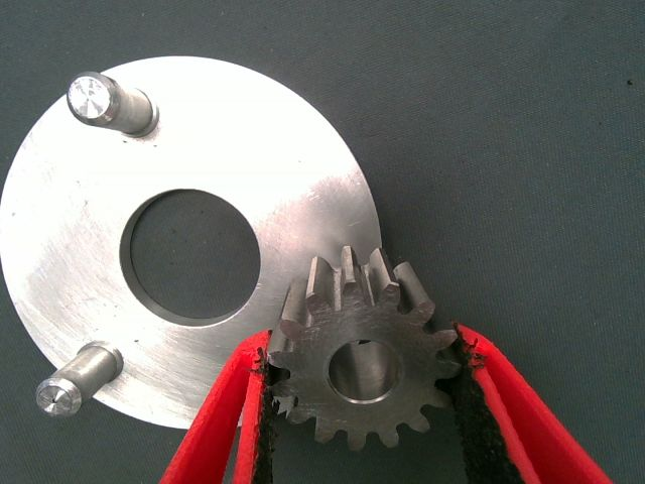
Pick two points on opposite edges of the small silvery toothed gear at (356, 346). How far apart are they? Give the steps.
True size: about 3.9 cm
Edges: (278, 325), (456, 374)
Apparent size = sqrt((456 - 278)^2 + (374 - 325)^2) = 185 px
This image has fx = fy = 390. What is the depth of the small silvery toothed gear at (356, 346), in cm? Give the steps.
Distance from the camera = focal length * true size / apparent size = 390 * 3.9 / 185 = 8.2 cm
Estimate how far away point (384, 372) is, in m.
0.088
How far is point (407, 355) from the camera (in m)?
0.081
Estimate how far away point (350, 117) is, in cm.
13.4
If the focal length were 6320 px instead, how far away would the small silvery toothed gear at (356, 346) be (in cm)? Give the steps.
Distance from the camera = focal length * true size / apparent size = 6320 * 3.9 / 185 = 133.2 cm
